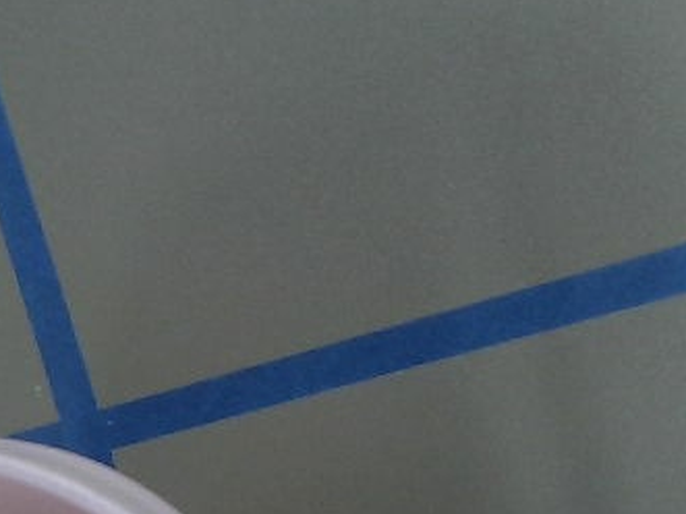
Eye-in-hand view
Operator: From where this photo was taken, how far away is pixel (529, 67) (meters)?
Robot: About 0.211m from the camera.
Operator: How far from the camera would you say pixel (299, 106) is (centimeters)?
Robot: Depth: 21.3cm.
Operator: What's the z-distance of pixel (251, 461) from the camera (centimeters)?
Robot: It's about 21.5cm away.
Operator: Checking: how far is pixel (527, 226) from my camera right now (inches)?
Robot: Somewhere near 8.3in.
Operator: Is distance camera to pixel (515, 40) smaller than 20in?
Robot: yep
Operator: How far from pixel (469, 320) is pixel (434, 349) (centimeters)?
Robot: The distance is about 1.0cm.
